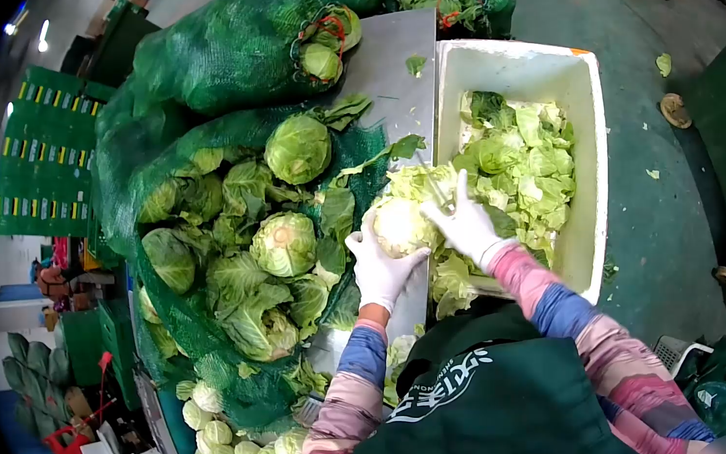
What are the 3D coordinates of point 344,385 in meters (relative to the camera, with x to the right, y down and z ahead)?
(-0.032, 0.209, 0.359)

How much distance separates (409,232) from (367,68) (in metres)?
0.449

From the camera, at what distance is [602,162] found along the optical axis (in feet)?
1.668

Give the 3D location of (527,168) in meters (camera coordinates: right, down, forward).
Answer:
(0.468, -0.175, 0.761)

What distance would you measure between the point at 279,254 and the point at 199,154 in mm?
274

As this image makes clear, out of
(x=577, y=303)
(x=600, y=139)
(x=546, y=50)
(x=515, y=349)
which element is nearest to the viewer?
(x=515, y=349)

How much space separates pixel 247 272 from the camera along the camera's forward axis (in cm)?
61.7

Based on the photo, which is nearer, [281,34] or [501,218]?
[281,34]

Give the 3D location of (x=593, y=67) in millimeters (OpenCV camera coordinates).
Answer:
(564, -428, 512)

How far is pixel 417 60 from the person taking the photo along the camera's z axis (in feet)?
2.000

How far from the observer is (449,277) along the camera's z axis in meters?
0.630

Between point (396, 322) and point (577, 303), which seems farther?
point (396, 322)

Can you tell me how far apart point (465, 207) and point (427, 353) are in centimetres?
23.1

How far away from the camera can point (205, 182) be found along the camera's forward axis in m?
0.612

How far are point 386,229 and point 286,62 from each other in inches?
15.56

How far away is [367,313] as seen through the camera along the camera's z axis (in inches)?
16.76

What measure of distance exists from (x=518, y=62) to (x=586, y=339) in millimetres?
749

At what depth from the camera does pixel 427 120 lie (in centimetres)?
59.2

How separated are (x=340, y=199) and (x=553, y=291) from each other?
423 millimetres

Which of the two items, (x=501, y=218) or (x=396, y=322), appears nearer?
(x=396, y=322)

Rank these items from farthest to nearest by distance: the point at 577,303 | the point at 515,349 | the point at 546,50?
the point at 546,50 > the point at 577,303 > the point at 515,349

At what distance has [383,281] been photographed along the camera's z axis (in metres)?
0.441

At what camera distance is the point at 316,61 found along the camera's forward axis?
1.875ft
